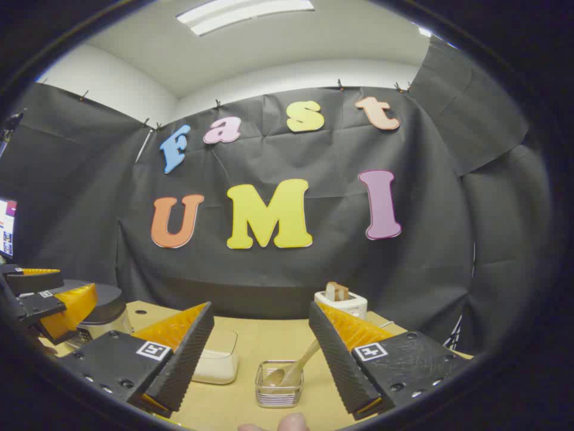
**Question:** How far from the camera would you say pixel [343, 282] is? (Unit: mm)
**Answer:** 677 millimetres

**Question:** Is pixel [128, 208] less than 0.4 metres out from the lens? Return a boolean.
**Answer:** false

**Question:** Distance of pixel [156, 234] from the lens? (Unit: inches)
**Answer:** 32.8 inches

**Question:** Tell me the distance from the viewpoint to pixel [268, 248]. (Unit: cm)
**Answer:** 73.2 centimetres

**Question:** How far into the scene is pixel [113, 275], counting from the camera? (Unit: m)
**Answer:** 0.754 metres

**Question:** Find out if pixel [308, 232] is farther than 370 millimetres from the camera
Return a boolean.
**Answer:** true

